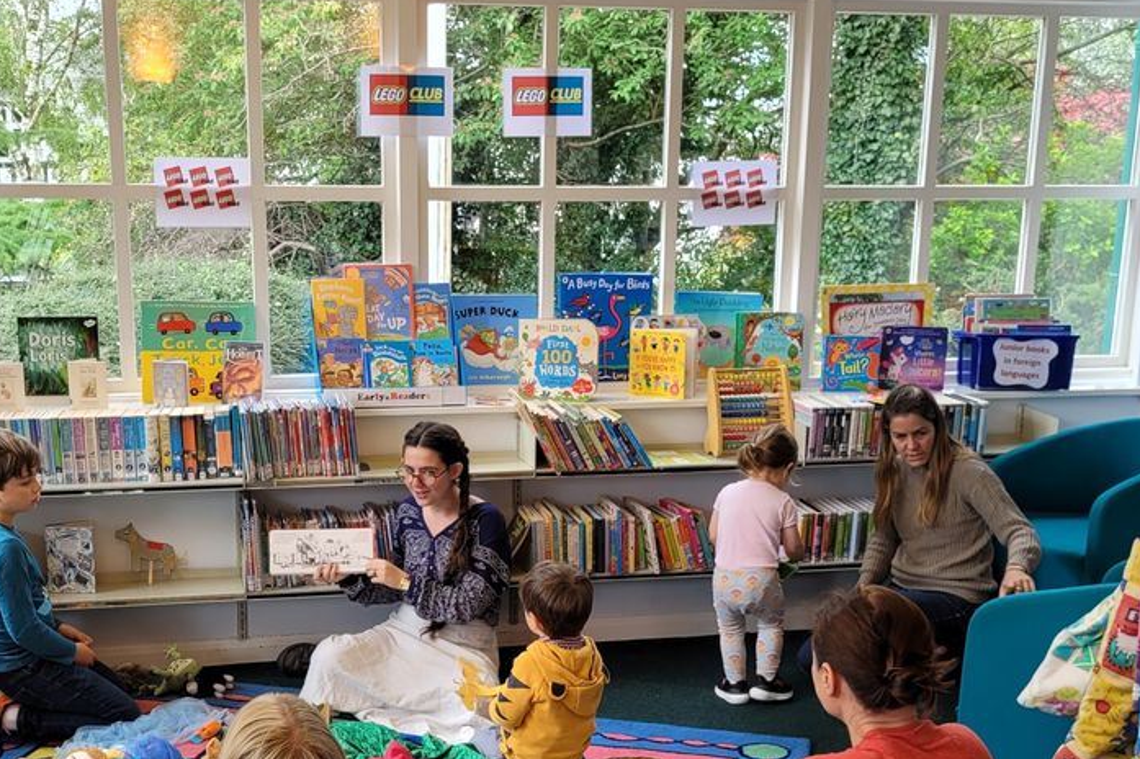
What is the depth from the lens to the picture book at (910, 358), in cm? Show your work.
Opposite edges: (879, 358), (947, 358)
True size across the line of sight ≈ 27.5 cm
Apparent size = 947 - 879 = 68 px
Focal length ≈ 1370 px
Depth = focal length × true size / apparent size = 1370 × 27.5 / 68 = 554.0 cm
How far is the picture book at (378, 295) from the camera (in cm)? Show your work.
Opposite edges: (376, 262), (376, 340)
True size across the line of sight ≈ 29.9 cm
Apparent size = 340 - 262 = 78 px
Depth = focal length × true size / apparent size = 1370 × 29.9 / 78 = 525.2 cm
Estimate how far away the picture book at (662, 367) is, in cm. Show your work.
Opposite edges: (663, 327), (663, 399)
True size across the line of sight ≈ 28.6 cm
Apparent size = 399 - 327 = 72 px
Depth = focal length × true size / apparent size = 1370 × 28.6 / 72 = 544.2 cm
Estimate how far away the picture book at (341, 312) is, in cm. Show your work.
Opposite edges: (339, 275), (339, 339)
True size across the line of sight ≈ 24.3 cm
Apparent size = 339 - 275 = 64 px
Depth = focal length × true size / apparent size = 1370 × 24.3 / 64 = 520.2 cm
